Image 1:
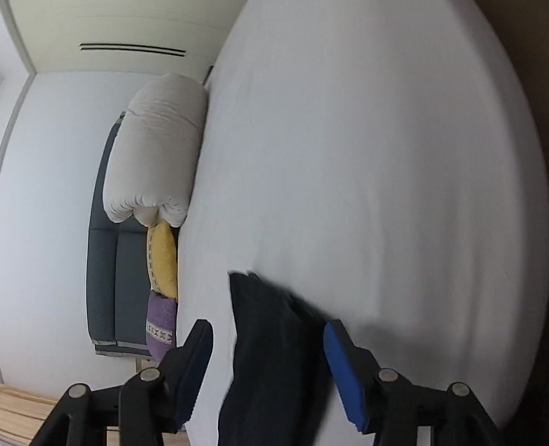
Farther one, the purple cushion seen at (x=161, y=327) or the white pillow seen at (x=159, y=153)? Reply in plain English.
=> The purple cushion, it's more distant.
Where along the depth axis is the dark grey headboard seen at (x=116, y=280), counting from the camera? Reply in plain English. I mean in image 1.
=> Somewhere near 1681 mm.
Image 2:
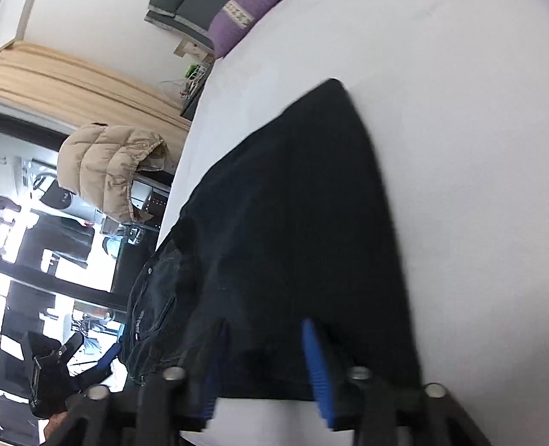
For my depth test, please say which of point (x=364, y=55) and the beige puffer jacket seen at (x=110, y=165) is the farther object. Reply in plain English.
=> Probably the beige puffer jacket seen at (x=110, y=165).
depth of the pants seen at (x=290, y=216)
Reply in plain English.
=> The pants seen at (x=290, y=216) sits about 171 mm away.
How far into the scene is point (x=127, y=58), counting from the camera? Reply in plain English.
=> It's roughly 1454 mm from the lens.
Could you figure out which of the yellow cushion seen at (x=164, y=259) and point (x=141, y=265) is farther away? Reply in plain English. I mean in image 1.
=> That's point (x=141, y=265).
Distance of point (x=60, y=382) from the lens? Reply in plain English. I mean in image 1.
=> Its depth is about 1358 mm.
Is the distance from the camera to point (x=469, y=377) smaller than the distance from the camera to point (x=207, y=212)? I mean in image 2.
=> yes
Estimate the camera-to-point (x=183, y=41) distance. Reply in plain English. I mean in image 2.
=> Close to 1447 mm.
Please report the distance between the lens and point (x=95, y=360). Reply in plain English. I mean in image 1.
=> 1562 mm, roughly.
